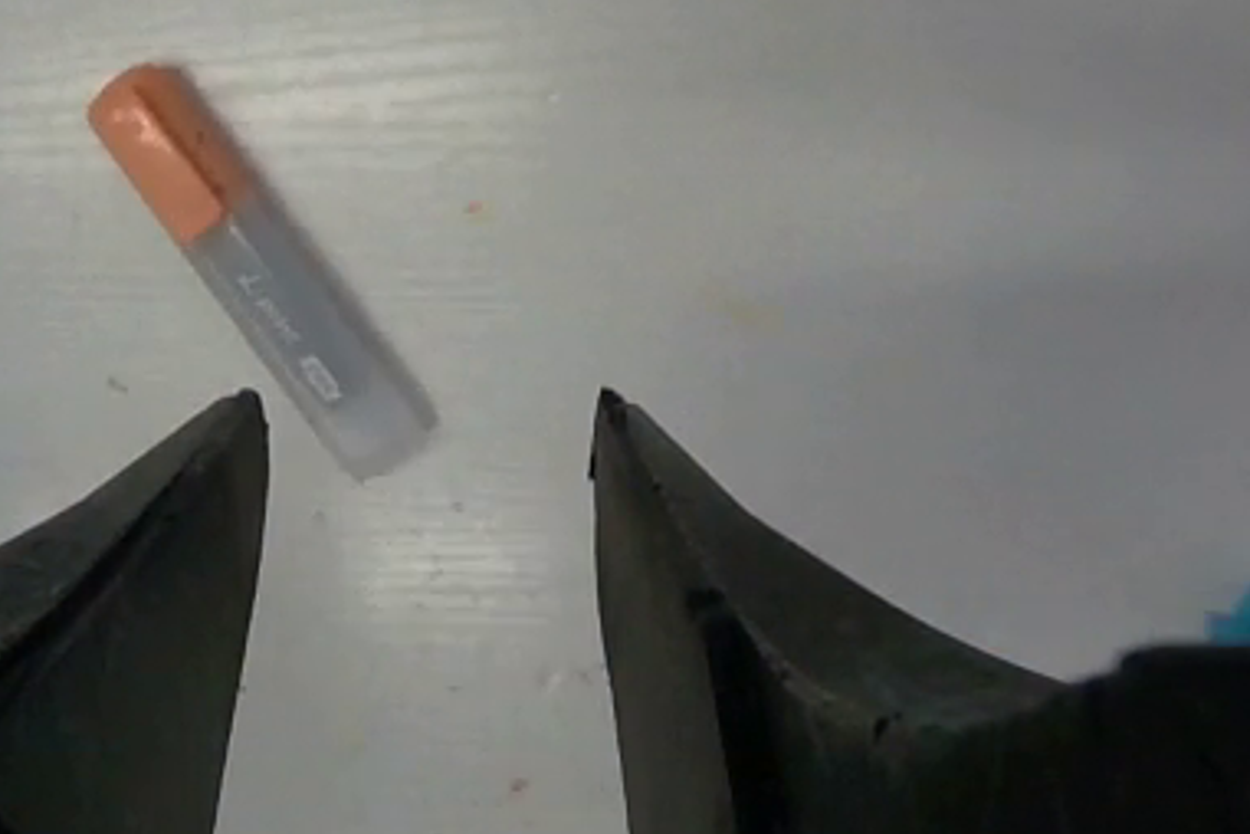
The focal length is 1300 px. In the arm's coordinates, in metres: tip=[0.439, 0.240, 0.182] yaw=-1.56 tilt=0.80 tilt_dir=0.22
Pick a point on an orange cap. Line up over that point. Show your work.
Orange cap: at (155, 123)
Going straight down, the gripper lands at: (601, 278)
Gap right in the picture ≈ -0.108 m
Gap up in the picture ≈ 0.038 m
Picture right, in the arm's axes = (cos(yaw), sin(yaw)) = (cos(-1.56), sin(-1.56)) = (0.011, -1.000)
Picture up, in the arm's axes = (-sin(yaw), cos(yaw)) = (1.000, 0.011)
Move = gap right · picture right + gap up · picture up = -0.108 · (0.011, -1.000) + 0.038 · (1.000, 0.011) = (0.037, 0.108) m
New position = tip + move = (0.439, 0.240) + (0.037, 0.108) = (0.476, 0.348) m
Distance to move = √(0.037² + 0.108²) = 0.114 m
Lined up before the move (within 0.02 m)? 0.114 ≥ 0.02, so no
